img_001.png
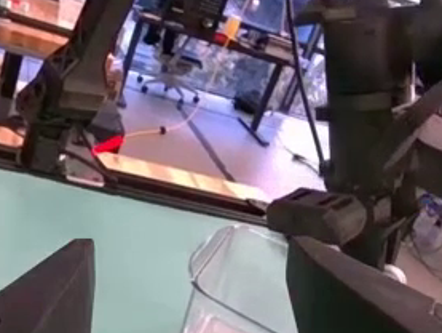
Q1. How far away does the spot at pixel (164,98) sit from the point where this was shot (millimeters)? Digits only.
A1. 4599

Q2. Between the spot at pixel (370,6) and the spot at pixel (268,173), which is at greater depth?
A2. spot at pixel (268,173)

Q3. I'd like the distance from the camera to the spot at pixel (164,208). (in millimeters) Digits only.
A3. 697

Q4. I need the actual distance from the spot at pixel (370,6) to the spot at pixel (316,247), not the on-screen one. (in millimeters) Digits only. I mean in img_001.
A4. 268

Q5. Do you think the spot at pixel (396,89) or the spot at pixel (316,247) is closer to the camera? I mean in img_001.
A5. spot at pixel (316,247)

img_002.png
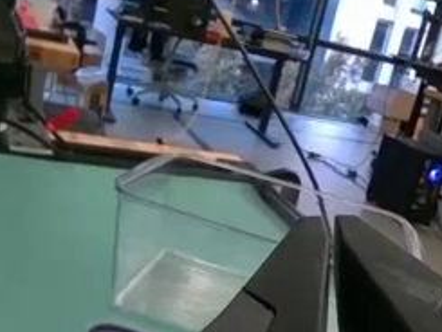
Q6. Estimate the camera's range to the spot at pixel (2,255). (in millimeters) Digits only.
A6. 505

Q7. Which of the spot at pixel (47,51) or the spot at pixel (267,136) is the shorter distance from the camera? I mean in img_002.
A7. spot at pixel (47,51)

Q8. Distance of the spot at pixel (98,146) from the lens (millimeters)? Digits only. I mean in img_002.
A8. 809

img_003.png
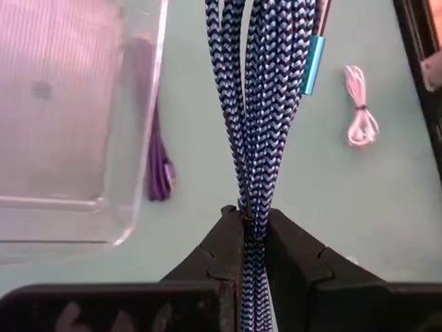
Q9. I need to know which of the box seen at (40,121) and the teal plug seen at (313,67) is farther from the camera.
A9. box

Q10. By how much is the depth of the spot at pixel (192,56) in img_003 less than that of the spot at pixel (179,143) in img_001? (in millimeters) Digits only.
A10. 3279

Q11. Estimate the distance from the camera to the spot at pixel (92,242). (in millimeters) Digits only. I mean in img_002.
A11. 559

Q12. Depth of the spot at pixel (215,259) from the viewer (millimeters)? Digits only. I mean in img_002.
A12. 434

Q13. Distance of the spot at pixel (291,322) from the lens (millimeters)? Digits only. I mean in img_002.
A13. 67

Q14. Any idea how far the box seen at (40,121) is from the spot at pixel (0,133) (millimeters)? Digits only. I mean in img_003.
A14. 34

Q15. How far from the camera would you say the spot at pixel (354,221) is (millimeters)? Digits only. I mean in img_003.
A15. 452

